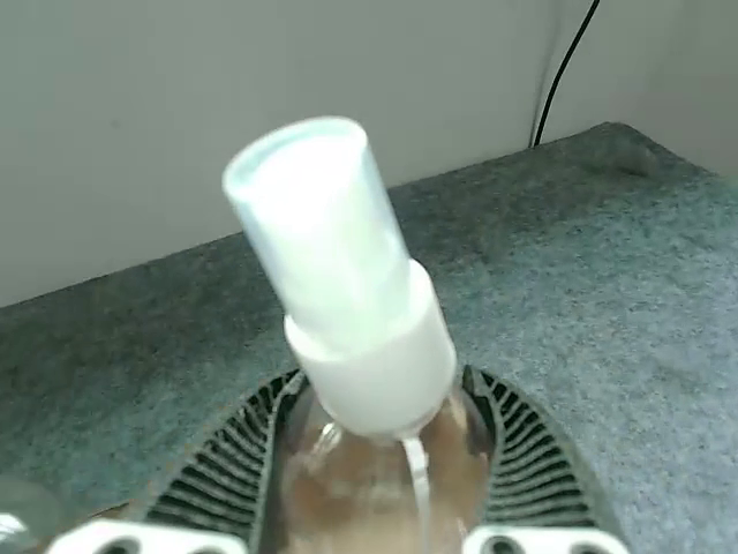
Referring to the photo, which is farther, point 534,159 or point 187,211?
point 534,159

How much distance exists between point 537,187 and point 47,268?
314 millimetres

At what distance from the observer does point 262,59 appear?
0.29m

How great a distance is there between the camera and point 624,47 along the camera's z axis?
1.297ft

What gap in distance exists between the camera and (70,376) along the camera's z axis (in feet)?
0.84

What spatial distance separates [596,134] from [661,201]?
0.10 m

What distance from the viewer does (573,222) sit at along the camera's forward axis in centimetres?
32.5

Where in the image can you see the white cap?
(333, 264)

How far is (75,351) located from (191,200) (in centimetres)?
10.7

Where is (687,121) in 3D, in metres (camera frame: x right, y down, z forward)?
(0.276, -0.141, 0.472)

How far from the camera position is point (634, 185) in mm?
354

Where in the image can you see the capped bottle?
[346, 485]

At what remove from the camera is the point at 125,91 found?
0.27 metres

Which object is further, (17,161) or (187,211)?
(187,211)

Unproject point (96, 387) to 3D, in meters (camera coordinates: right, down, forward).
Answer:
(-0.136, 0.052, 0.249)

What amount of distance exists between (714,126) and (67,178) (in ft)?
1.76

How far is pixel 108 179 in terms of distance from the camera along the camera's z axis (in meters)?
0.29

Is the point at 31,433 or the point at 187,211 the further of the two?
the point at 187,211

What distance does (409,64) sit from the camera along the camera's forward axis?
331 mm
